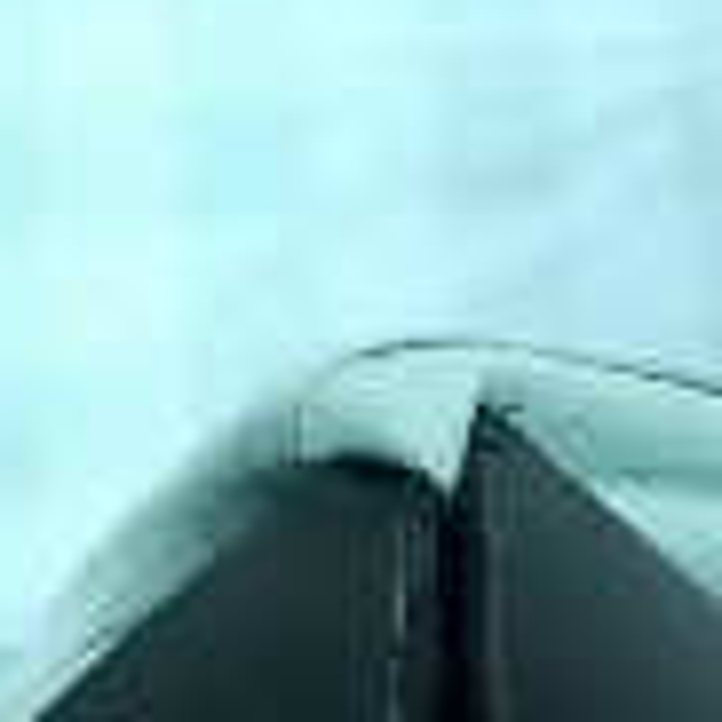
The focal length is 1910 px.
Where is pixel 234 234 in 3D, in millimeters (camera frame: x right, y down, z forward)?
(-36, -36, 547)

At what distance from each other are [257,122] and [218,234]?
3.5 cm

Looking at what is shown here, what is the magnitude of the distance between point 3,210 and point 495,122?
144 millimetres

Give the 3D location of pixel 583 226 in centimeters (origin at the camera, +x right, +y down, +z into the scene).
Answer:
(6.5, -3.9, 55.5)

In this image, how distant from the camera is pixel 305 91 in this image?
555mm

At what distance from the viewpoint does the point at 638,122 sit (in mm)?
563

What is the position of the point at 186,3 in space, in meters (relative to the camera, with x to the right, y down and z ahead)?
(-0.052, -0.106, 0.562)

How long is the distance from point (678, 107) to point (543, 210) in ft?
0.176

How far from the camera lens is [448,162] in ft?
1.823

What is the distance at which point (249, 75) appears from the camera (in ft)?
1.828

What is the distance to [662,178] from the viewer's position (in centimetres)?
56.0

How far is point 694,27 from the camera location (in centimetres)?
57.4

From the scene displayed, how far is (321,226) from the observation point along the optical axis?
1.801 ft

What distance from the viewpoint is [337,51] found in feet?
1.841

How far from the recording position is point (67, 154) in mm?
548
